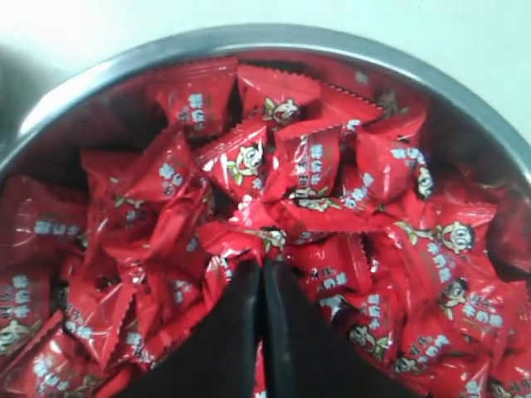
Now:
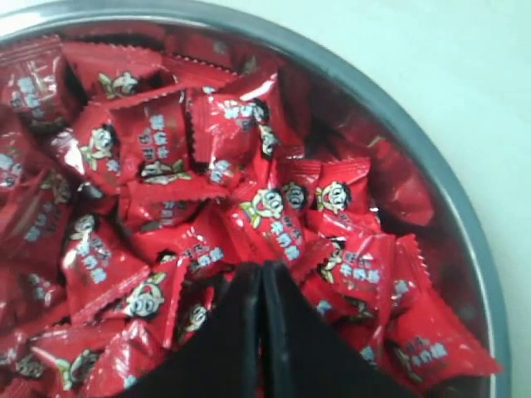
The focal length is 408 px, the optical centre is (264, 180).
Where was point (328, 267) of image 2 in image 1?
[448, 304]
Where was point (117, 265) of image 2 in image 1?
hidden
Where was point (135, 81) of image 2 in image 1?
[296, 108]
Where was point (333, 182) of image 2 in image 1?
[456, 223]
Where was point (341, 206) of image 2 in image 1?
[464, 247]
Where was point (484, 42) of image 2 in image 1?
out of view
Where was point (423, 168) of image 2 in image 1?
out of view
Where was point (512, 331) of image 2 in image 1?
out of view
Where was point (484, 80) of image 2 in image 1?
out of view
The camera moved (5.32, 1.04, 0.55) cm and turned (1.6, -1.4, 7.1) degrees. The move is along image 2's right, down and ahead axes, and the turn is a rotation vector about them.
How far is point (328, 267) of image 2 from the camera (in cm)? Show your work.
In image 1: (448, 304)
Lens distortion: small
With the camera's turn undone = (448, 304) rotated by (-1.6, 1.4, -7.1) degrees = (477, 293)
Disparity in x = 477 - 328 = 149 px
Pixels from centre = 477 - 264 = 213 px
Depth = (focal length * move right - pixels from centre * move ahead) / disparity = (408 * 5.32 - 213 * 0.55) / 149 = (2170.56 - 117.15) / 149 = 2053.41 / 149 = 13.8 cm
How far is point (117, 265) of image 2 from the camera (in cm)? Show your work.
In image 1: hidden, so can't triangulate
Depth by eye ~ 13.5 cm
